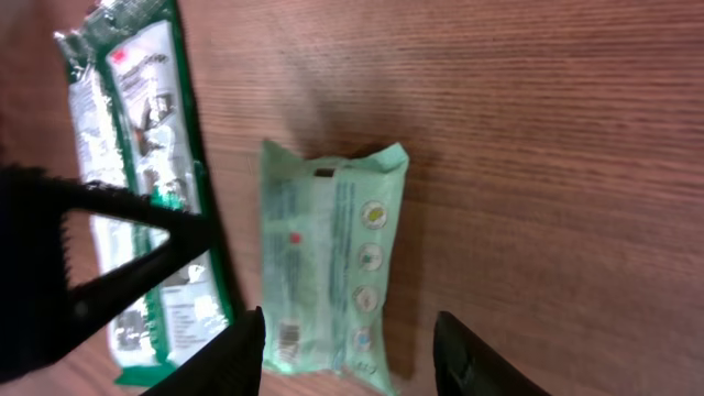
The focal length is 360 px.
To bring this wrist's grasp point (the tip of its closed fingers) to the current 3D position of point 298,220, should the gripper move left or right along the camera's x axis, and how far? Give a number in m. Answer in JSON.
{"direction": "left", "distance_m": 0.024}

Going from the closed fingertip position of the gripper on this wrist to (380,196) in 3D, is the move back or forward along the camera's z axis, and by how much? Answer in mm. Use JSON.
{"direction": "forward", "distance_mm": 63}

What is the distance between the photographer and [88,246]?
32.2 centimetres

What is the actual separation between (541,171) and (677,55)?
0.059 metres

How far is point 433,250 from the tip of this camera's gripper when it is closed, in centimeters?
9.1

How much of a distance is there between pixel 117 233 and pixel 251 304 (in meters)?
0.132

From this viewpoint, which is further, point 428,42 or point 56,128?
point 56,128

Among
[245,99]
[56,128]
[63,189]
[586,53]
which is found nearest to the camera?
[63,189]

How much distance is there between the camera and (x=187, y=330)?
24.6 cm

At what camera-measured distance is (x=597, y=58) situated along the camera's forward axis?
0.138 meters

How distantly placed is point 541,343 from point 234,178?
0.192m

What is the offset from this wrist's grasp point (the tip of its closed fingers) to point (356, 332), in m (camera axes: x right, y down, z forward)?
(0.004, 0.028, 0.072)

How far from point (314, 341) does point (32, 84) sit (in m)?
0.385

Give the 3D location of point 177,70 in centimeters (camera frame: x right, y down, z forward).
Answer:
(-11.6, -8.5, 24.0)

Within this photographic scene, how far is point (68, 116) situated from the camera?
0.320 metres

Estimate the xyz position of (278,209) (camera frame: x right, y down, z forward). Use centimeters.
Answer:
(-3.4, 0.6, 17.5)

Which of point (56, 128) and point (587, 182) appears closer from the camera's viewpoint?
point (587, 182)

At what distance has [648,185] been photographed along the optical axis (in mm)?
134

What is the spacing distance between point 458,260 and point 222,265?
0.157 meters

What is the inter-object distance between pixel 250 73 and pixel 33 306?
6.28 inches

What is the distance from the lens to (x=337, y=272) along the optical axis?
0.547 ft

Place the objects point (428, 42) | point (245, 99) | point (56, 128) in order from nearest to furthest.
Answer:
point (428, 42)
point (245, 99)
point (56, 128)

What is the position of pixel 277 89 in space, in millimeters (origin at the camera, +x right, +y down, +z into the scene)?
(-42, -64, 211)

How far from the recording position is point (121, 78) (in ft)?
0.845

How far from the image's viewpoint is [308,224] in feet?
0.558

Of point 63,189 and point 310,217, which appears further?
point 310,217

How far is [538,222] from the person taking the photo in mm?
153
